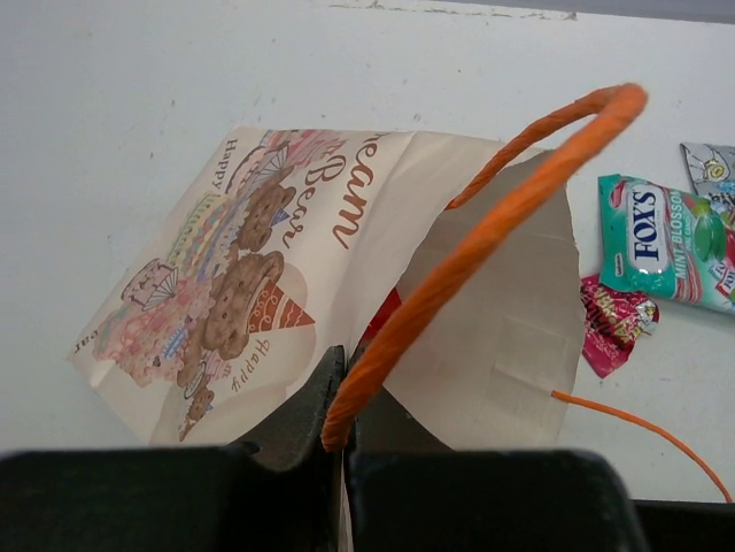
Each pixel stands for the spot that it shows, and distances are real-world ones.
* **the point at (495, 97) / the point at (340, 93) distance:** 168mm.
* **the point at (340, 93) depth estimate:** 471mm.
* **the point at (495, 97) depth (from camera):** 484mm.
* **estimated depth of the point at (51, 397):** 371mm.
